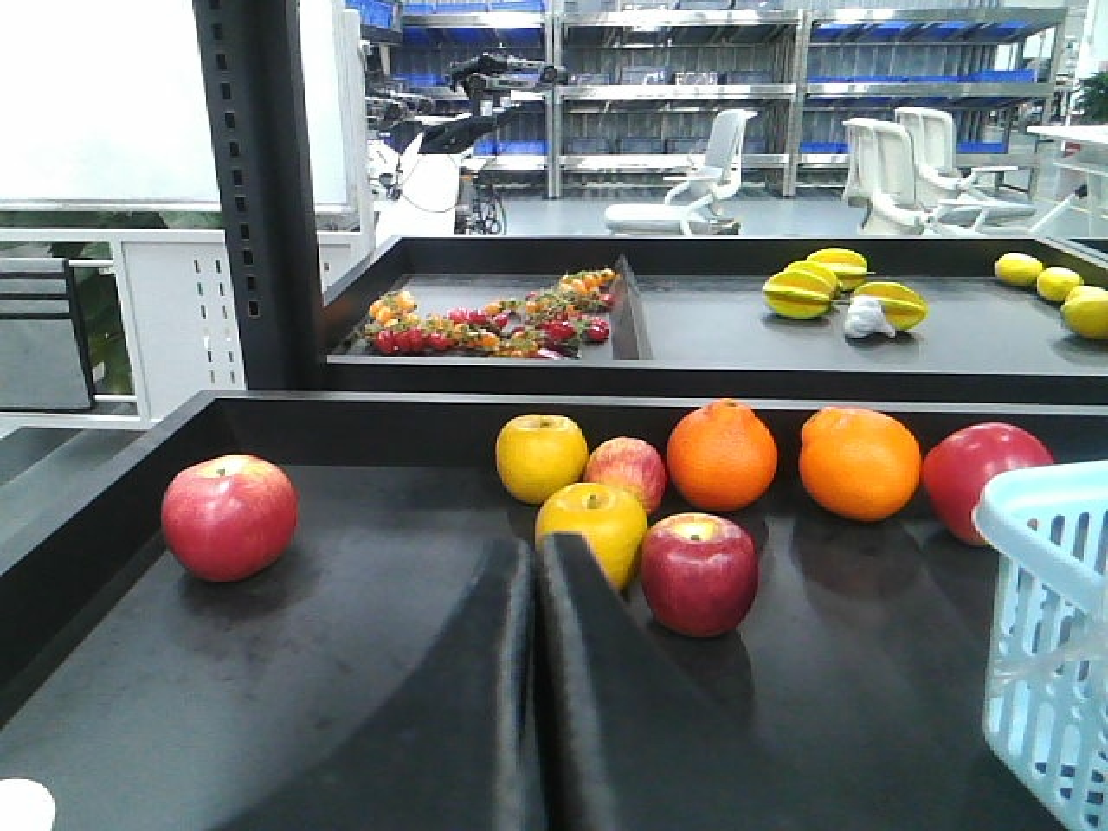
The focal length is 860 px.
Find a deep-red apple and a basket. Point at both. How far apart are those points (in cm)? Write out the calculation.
Deep-red apple: at (229, 506), depth ~ 61.8 cm
Basket: at (1044, 515), depth ~ 46.6 cm
Gap across the image ~ 48.9 cm
Depth gap = 61.8 - 46.6 = 15.2 cm
Straight-line distance = sqrt(gap across the image**2 + depth gap**2) = sqrt(48.9**2 + 15.2**2) = 51.2 cm
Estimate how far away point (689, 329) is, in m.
1.265
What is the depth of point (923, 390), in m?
0.885
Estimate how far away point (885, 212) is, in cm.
284.3
